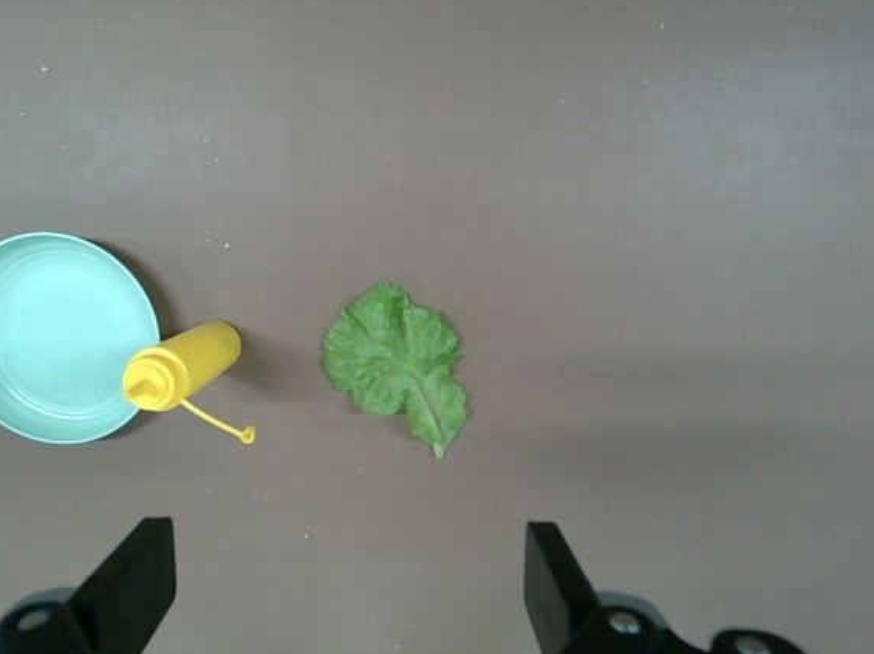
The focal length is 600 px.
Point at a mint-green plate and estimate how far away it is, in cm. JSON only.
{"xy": [44, 331], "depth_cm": 56.6}
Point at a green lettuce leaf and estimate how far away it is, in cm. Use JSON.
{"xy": [395, 354], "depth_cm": 55.0}
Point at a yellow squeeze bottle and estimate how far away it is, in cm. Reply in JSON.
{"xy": [181, 365], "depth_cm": 41.8}
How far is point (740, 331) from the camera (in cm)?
54.5
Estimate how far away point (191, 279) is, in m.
0.557
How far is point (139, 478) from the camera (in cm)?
59.0
